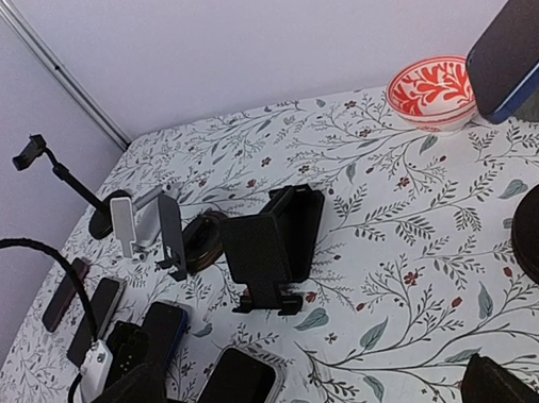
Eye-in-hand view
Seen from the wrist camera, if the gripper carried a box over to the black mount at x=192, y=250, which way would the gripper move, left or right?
Left.
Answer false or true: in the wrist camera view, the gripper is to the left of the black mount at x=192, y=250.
False.
